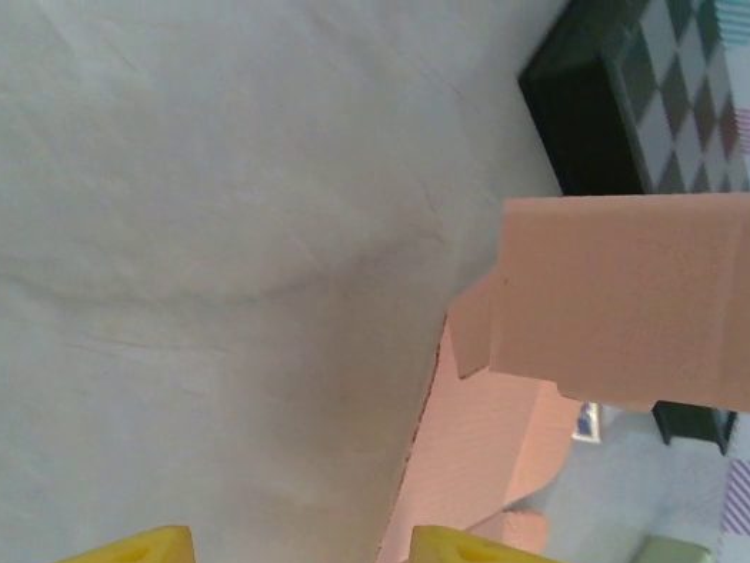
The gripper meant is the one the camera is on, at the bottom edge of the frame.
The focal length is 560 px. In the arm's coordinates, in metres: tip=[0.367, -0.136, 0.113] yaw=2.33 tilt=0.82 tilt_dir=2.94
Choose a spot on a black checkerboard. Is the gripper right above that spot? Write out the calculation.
Black checkerboard: pixel (672, 70)
Where the gripper would land: (86, 461)
Offset right in the picture ≈ 0.326 m
Offset up in the picture ≈ 0.190 m
Picture right, in the arm's axes = (cos(yaw), sin(yaw)) = (cos(2.33), sin(2.33)) = (-0.688, 0.725)
Picture up, in the arm's axes = (-sin(yaw), cos(yaw)) = (-0.725, -0.688)
Move = offset right × picture right + offset up × picture up = 0.326 × (-0.688, 0.725) + 0.190 × (-0.725, -0.688) = (-0.362, 0.106) m
Goal = tip + move = (0.367, -0.136) + (-0.362, 0.106) = (0.005, -0.030) m
Length of the move = √((-0.362)² + 0.106²) = 0.377 m
Lined up (within 0.02 m)? 0.377 ≥ 0.02, so no
